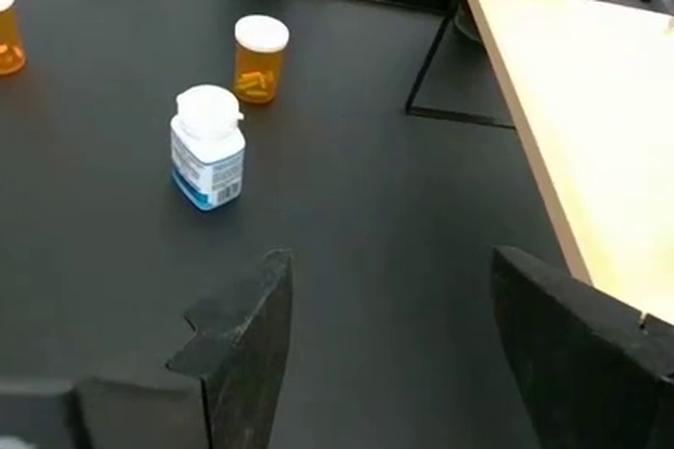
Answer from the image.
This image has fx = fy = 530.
The lateral offset of the white bottle at [207, 142] from the gripper fingertips is 100 millimetres to the left.
The lateral offset of the round white cap at [207, 104] from the gripper fingertips is 100 millimetres to the left.
Measured along the approach axis, the fingertips are short of the white bottle at [207, 142] by 240 millimetres.
The gripper's remaining advance to be level with the round white cap at [207, 104] is 248 millimetres.
